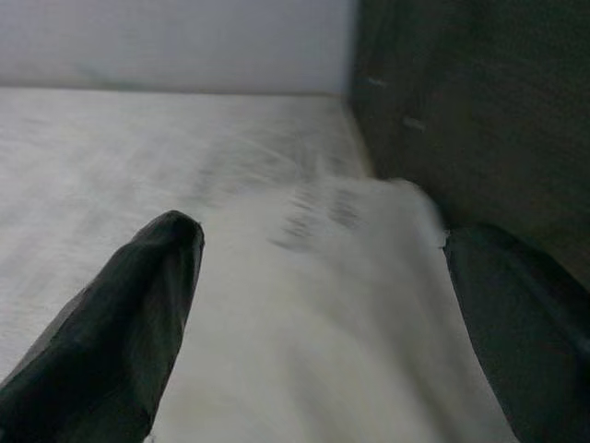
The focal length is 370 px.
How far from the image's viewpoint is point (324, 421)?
0.649 feet

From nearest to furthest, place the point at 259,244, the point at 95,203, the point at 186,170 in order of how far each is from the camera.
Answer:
the point at 259,244 → the point at 95,203 → the point at 186,170

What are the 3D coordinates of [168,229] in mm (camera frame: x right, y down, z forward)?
(-29, 3, 87)

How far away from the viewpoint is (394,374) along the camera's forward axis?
21.7cm

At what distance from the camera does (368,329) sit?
0.242 m

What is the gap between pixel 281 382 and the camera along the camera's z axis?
21.8 centimetres

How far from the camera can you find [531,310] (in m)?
0.069

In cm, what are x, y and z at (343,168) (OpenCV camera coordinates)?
(10.8, -10.7, 82.5)

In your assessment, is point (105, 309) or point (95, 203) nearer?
point (105, 309)

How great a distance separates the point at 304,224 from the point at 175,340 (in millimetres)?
270

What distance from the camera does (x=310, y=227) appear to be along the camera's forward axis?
346 mm

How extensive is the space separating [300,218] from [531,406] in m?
0.297

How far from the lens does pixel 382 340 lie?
236 millimetres

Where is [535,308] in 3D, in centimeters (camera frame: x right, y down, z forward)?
(4.4, 1.7, 6.8)

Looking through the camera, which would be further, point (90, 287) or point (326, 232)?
point (326, 232)

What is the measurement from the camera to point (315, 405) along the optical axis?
0.673 feet

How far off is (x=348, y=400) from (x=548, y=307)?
0.535 feet

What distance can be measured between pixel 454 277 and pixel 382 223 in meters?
0.260

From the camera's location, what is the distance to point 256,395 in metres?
0.216

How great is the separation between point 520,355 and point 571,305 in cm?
1.5

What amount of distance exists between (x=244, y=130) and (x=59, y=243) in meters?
0.531

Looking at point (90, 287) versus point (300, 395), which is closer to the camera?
point (90, 287)

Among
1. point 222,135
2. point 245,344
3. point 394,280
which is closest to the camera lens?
point 245,344
